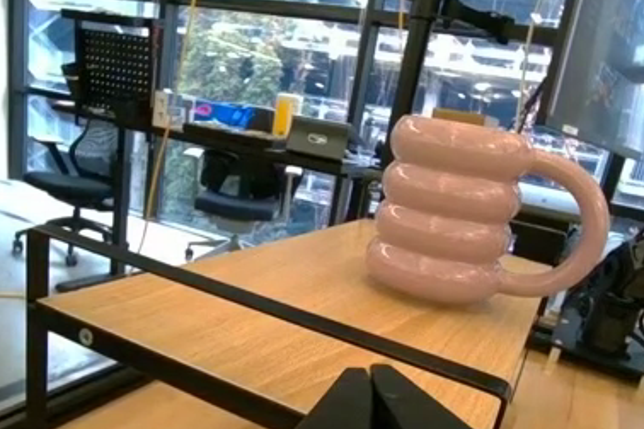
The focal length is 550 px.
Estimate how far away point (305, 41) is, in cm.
303.4
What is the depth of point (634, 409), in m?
0.600
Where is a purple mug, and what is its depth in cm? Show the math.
Pixel: (450, 215)
Edges: (386, 194), (604, 239)
Apparent size = sqrt((604 - 386)^2 + (239 - 194)^2) = 223 px
Real size ≈ 12.4 cm
Depth = focal length * real size / apparent size = 550 * 12.4 / 223 = 30.6 cm
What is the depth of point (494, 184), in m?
0.302
